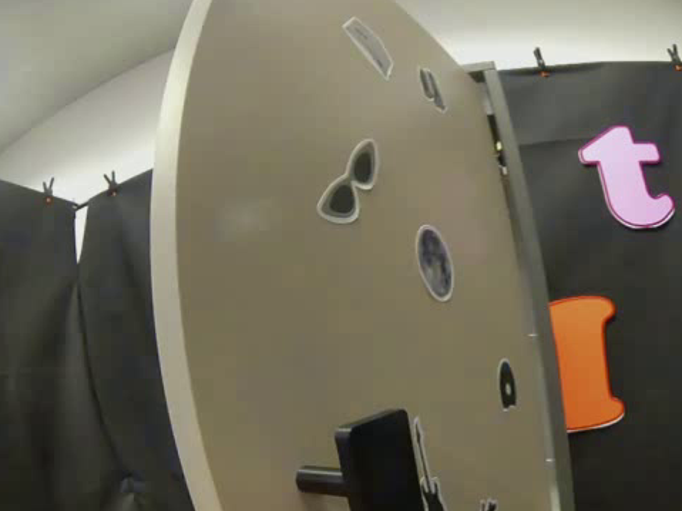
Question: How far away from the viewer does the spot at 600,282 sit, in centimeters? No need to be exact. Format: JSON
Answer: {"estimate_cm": 70}

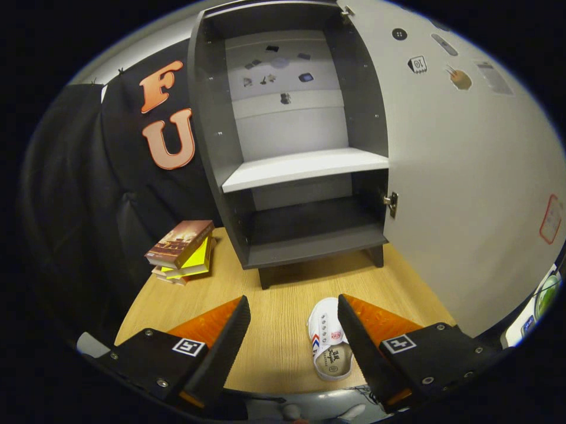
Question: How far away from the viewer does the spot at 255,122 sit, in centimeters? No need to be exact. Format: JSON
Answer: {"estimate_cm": 49}

